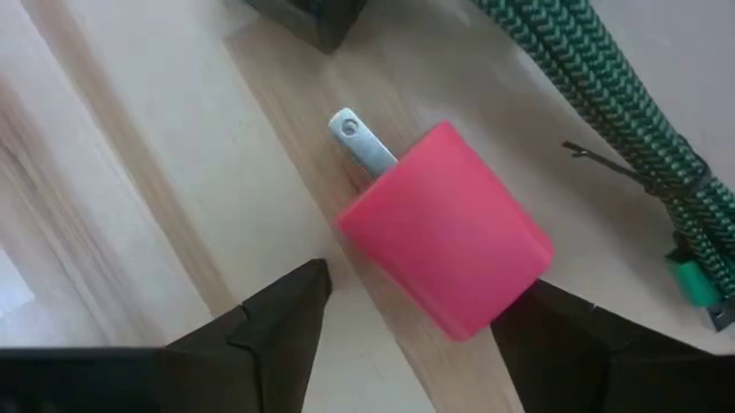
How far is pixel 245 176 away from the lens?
10.6cm

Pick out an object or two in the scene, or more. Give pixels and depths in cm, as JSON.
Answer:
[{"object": "pink plug", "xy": [442, 230], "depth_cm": 7.4}, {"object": "table", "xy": [149, 149], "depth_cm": 10.6}]

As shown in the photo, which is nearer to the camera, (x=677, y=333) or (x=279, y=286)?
(x=279, y=286)

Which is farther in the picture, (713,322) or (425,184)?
(713,322)

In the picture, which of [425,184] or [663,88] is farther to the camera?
[663,88]

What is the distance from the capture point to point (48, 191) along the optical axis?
107 millimetres

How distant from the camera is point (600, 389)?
0.061 metres

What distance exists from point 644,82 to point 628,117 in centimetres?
3.9

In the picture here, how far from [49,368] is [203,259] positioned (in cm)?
7.5

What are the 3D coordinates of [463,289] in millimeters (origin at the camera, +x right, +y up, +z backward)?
(19, -16, -75)

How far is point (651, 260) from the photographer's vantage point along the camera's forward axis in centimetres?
10.9

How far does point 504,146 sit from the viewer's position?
0.347ft

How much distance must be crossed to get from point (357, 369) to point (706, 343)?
106 millimetres

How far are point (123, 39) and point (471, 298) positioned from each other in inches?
4.47

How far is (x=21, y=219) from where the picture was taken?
4.23 inches

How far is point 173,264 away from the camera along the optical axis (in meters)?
0.109

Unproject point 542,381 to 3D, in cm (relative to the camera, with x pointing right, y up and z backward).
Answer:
(3.6, -3.6, -7.7)

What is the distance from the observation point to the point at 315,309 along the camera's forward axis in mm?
93
